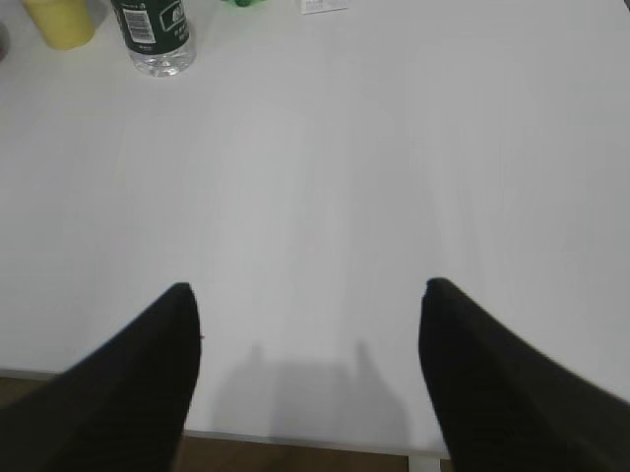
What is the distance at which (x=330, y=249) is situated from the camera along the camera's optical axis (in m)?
0.316

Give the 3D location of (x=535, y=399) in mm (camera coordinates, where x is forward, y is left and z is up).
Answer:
(70, -31, -26)

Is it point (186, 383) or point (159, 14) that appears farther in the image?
point (159, 14)

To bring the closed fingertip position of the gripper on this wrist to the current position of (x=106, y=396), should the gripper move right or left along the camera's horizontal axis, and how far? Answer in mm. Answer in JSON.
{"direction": "left", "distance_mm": 30}

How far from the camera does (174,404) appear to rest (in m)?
0.101

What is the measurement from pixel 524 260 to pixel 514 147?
0.094 m

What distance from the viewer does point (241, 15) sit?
46.1 centimetres

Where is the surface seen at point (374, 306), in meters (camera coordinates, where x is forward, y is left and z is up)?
(0.293, -0.035, -0.054)

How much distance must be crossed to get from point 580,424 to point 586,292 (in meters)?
0.261

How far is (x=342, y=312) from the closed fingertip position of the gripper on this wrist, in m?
0.174

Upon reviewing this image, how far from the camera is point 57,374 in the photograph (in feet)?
0.919

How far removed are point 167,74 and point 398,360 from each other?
0.989 feet

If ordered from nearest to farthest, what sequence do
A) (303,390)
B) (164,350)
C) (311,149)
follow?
1. (164,350)
2. (303,390)
3. (311,149)

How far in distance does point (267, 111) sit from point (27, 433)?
1.130 feet

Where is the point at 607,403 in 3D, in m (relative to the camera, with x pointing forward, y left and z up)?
(0.069, -0.041, -0.026)

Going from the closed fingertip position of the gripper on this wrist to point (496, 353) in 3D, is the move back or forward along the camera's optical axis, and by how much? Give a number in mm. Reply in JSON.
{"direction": "back", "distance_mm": 37}

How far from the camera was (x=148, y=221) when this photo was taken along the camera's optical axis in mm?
335

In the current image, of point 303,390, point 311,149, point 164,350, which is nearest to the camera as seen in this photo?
point 164,350

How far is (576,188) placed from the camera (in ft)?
1.088

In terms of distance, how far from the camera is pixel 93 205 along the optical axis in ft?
1.132

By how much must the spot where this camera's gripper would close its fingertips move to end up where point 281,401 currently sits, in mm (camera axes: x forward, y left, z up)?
(144, 19, -75)

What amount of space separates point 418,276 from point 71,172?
0.264 m

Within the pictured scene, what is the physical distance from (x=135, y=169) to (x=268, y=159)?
3.91 inches

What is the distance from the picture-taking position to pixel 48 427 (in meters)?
0.065

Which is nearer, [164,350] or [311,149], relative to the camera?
[164,350]

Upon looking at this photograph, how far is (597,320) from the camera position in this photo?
0.281 m
